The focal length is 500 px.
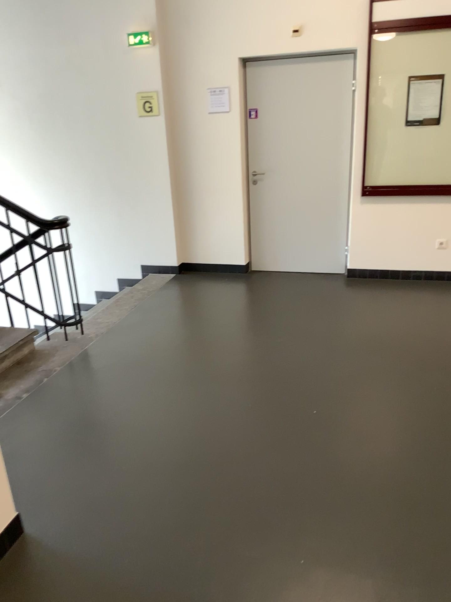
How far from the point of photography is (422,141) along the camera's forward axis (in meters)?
4.30

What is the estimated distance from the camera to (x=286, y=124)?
4.72 metres

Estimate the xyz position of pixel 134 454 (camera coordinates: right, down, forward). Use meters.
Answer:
(-0.45, 0.79, 2.45)

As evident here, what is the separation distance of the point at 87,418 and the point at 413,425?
175 centimetres

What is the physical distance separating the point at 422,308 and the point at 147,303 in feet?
7.67

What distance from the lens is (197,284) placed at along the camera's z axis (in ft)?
16.1

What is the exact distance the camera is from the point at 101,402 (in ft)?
9.63

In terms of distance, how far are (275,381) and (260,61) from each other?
121 inches

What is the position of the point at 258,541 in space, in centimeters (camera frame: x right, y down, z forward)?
(13, 95, 191)

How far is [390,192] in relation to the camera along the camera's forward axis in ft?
14.9

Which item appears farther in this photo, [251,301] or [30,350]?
[251,301]

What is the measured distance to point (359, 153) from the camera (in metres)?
4.48

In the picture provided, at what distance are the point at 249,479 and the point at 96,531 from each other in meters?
0.68

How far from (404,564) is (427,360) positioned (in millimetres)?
1661

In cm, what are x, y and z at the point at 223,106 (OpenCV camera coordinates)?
(-1, -178, 469)

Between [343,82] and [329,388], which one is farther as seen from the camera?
[343,82]

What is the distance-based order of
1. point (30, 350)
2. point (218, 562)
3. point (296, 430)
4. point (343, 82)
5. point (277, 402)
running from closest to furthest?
point (218, 562), point (296, 430), point (277, 402), point (30, 350), point (343, 82)

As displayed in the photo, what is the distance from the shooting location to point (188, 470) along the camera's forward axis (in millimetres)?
2322

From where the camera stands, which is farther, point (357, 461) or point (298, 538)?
point (357, 461)

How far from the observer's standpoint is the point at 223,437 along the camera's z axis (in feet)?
8.37

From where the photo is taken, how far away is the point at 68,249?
3760 millimetres

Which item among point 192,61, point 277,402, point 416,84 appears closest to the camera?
point 277,402

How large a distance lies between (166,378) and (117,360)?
1.57 ft
